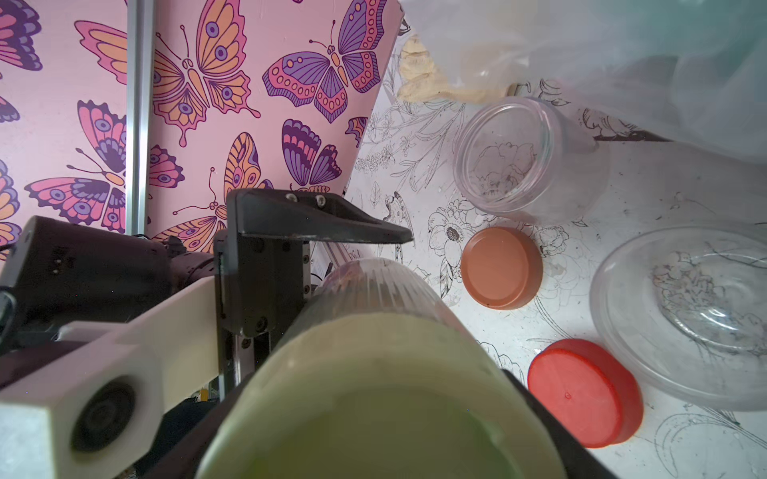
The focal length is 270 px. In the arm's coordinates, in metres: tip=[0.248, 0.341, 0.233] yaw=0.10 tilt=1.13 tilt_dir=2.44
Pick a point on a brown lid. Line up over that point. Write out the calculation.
Brown lid: at (501, 263)
Where the gripper would land: (609, 344)
Offset right in the picture ≈ -0.071 m
Offset up in the picture ≈ 0.067 m
Picture right, in the arm's axes = (cos(yaw), sin(yaw)) = (cos(0.10), sin(0.10)) = (0.995, 0.100)
Picture up, in the arm's axes = (-sin(yaw), cos(yaw)) = (-0.100, 0.995)
Move = offset right · picture right + offset up · picture up = -0.071 · (0.995, 0.100) + 0.067 · (-0.100, 0.995) = (-0.077, 0.060) m
New position = tip + move = (0.248, 0.341) + (-0.077, 0.060) = (0.171, 0.401) m
Length of the move = √((-0.077)² + 0.060²) = 0.098 m
Lined up before moving (within 0.02 m)? 0.098 ≥ 0.02, so no
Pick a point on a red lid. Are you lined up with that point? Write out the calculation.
Red lid: at (587, 390)
Where the gripper would land: (609, 344)
Offset right in the picture ≈ -0.009 m
Offset up in the picture ≈ -0.029 m
Picture right, in the arm's axes = (cos(yaw), sin(yaw)) = (cos(0.10), sin(0.10)) = (0.995, 0.100)
Picture up, in the arm's axes = (-sin(yaw), cos(yaw)) = (-0.100, 0.995)
Move = offset right · picture right + offset up · picture up = -0.009 · (0.995, 0.100) + (-0.029) · (-0.100, 0.995) = (-0.006, -0.030) m
New position = tip + move = (0.248, 0.341) + (-0.006, -0.030) = (0.242, 0.311) m
Length of the move = √((-0.006)² + (-0.030)²) = 0.031 m
Lined up (within 0.02 m)? 0.031 ≥ 0.02, so no
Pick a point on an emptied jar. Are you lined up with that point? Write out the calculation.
Emptied jar: at (531, 168)
Where the gripper would land: (609, 344)
Offset right in the picture ≈ 0.006 m, ignoring height (the point only appears left of the landing spot because of the viewpoint)
Offset up in the picture ≈ 0.112 m
Picture right, in the arm's axes = (cos(yaw), sin(yaw)) = (cos(0.10), sin(0.10)) = (0.995, 0.100)
Picture up, in the arm's axes = (-sin(yaw), cos(yaw)) = (-0.100, 0.995)
Move = offset right · picture right + offset up · picture up = 0.006 · (0.995, 0.100) + 0.112 · (-0.100, 0.995) = (-0.005, 0.112) m
New position = tip + move = (0.248, 0.341) + (-0.005, 0.112) = (0.243, 0.453) m
Length of the move = √((-0.005)² + 0.112²) = 0.112 m
Lined up (within 0.02 m)? 0.112 ≥ 0.02, so no
